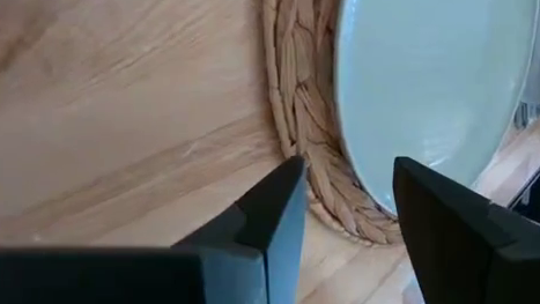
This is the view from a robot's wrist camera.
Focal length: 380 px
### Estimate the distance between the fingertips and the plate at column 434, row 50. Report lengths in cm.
20.5 cm

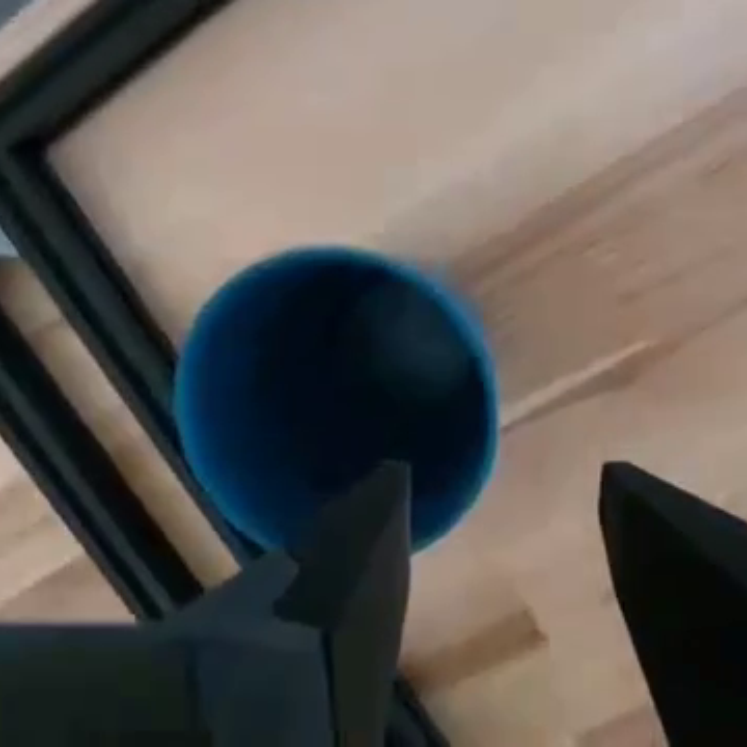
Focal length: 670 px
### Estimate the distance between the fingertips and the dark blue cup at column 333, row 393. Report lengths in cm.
15.6 cm

